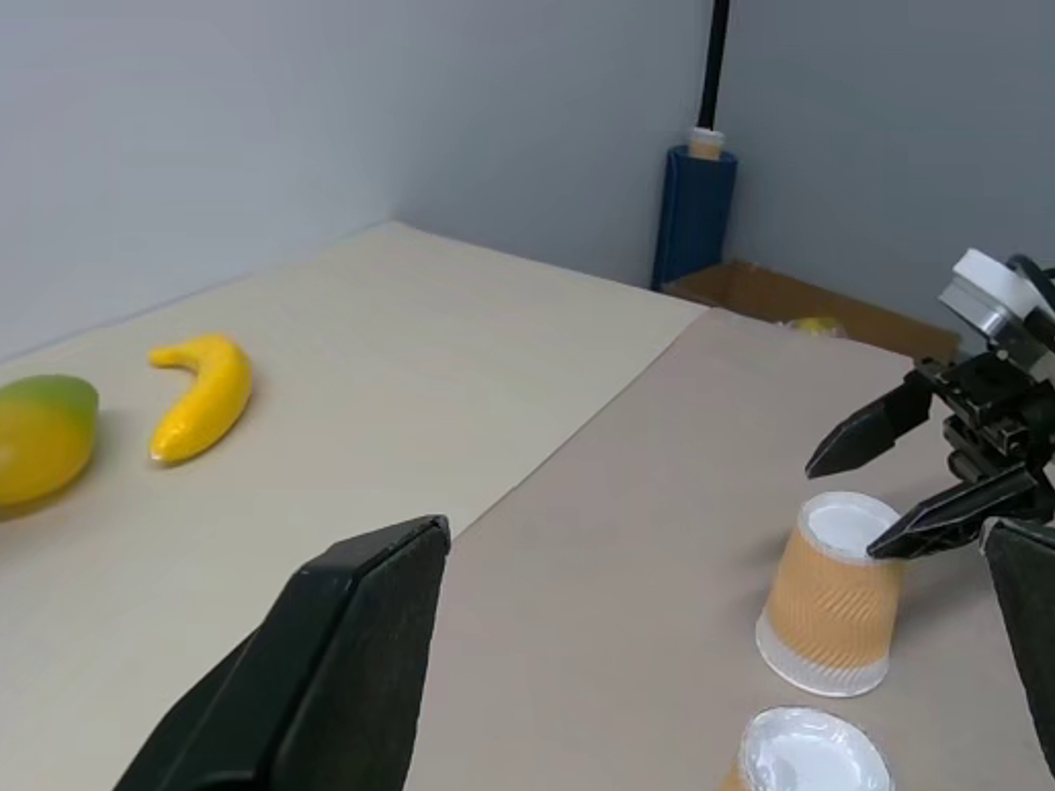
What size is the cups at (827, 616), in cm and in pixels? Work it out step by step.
Physical span ≈ 9.9 cm
Endpoints: (813, 694), (850, 492)
Span in pixels = √((850 − 813)² + (694 − 492)²) = 205 px
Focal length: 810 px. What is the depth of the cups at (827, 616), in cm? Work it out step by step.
Distance = focal length × physical span / span in pixels = 810 × 9.9 / 205 = 39.1 cm
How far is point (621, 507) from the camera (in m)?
0.507
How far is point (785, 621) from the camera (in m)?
0.395
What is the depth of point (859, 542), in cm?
37.0
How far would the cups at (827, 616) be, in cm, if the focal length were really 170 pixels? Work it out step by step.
Distance = focal length × physical span / span in pixels = 170 × 9.9 / 205 = 8.2 cm
